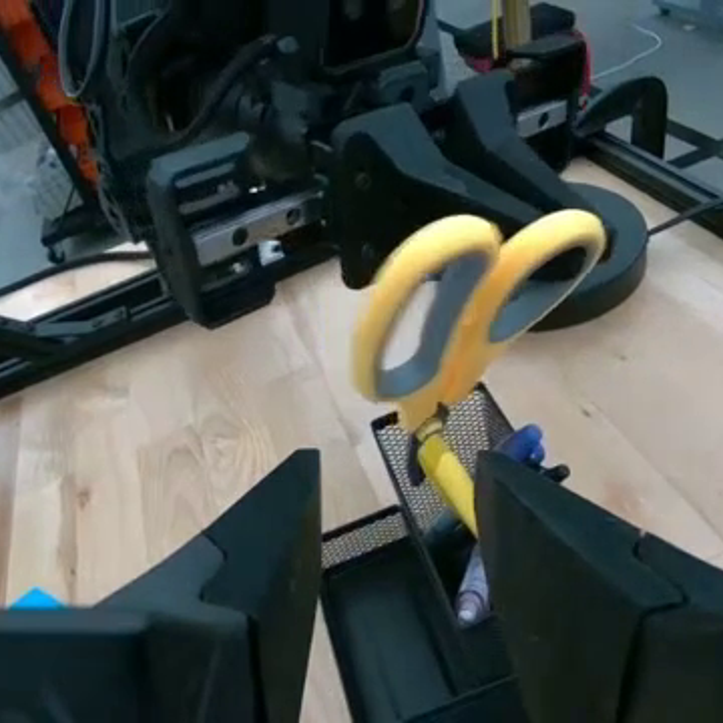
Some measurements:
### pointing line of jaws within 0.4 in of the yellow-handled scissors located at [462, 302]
No.

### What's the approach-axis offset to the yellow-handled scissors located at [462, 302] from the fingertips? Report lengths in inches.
2.8

